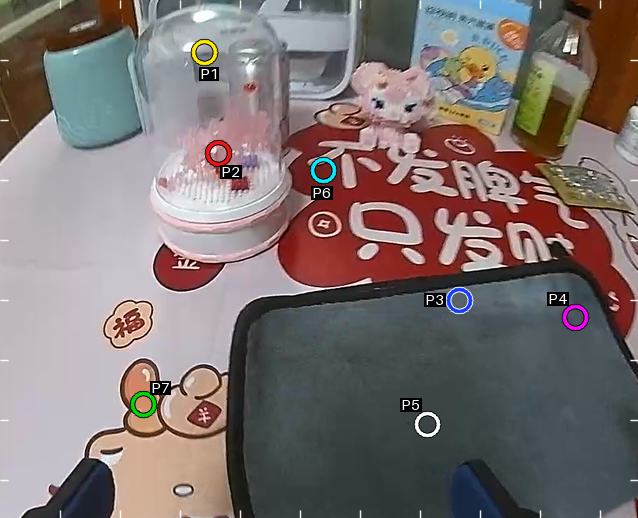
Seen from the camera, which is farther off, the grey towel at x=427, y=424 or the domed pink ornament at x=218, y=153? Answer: My answer is the domed pink ornament.
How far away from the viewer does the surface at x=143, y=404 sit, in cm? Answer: Roughly 22.9 cm.
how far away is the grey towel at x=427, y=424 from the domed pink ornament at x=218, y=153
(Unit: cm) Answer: About 21.6 cm.
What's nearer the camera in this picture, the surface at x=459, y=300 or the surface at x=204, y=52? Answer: The surface at x=204, y=52, I think.
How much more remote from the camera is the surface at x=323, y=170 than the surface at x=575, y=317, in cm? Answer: It's 11.8 cm farther away.
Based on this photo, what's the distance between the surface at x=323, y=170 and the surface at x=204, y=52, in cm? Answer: Roughly 18.8 cm.
